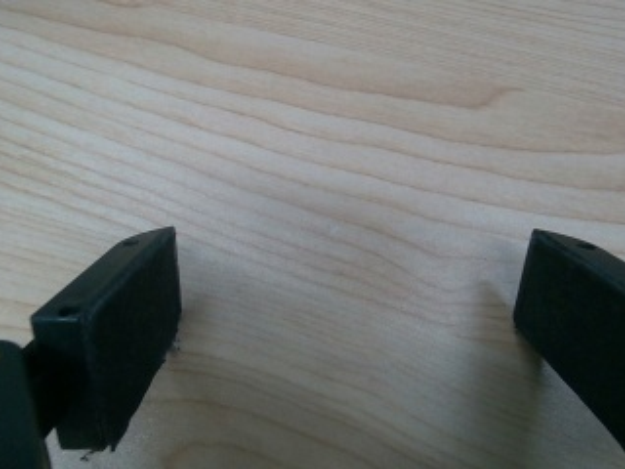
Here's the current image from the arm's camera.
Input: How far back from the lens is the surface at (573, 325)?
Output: That's 7.5 centimetres.
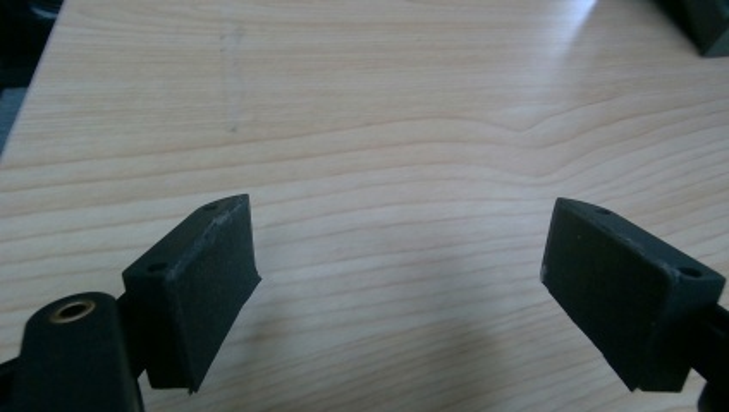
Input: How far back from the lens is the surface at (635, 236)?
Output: That's 7.4 centimetres.
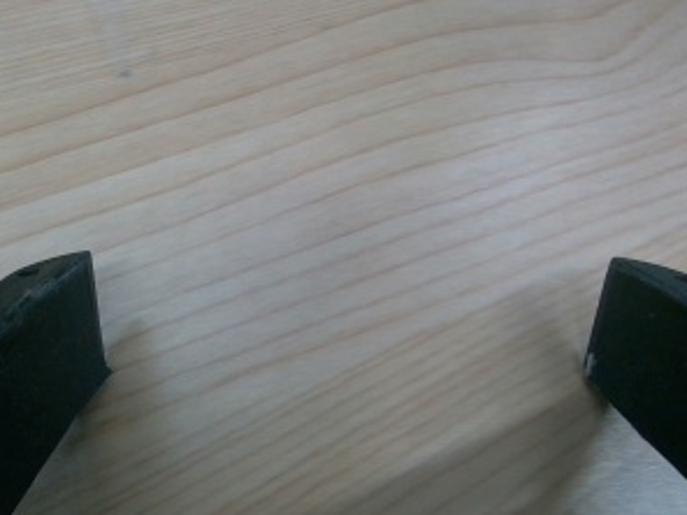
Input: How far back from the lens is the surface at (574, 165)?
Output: That's 12.3 centimetres.
